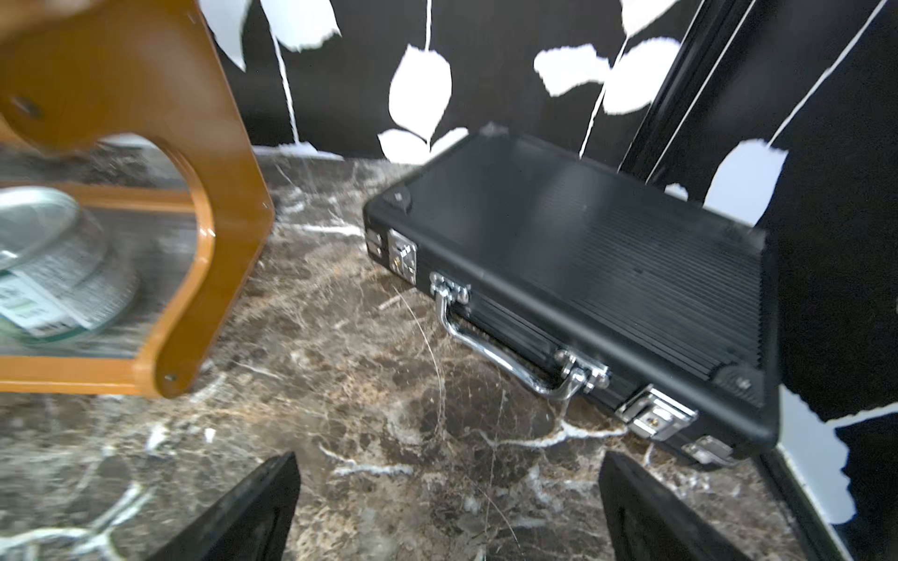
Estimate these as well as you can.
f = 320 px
pre-approach end effector alignment for the tin at (82, 275) (cm): left by 22.7, then up by 0.7
remaining end effector advance to the tin at (82, 275) (cm): 11.4
